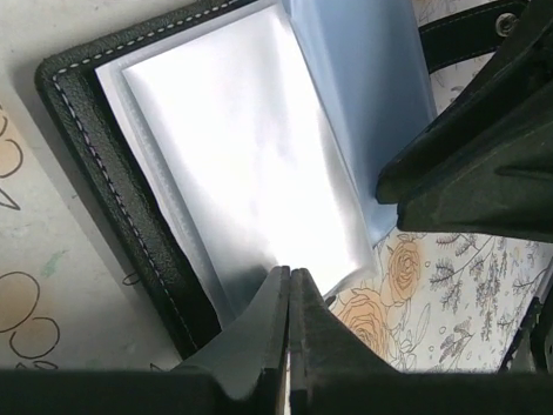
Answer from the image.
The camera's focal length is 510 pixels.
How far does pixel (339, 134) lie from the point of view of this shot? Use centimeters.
Depth: 16.9 cm.
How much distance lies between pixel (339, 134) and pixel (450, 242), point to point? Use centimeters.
Approximately 11.1 cm.
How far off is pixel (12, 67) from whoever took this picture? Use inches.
The depth is 4.1 in.
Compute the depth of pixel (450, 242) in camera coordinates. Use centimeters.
24.8 cm or so.
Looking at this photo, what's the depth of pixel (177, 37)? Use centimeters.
12.3 cm, roughly.
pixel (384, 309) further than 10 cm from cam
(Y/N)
Y
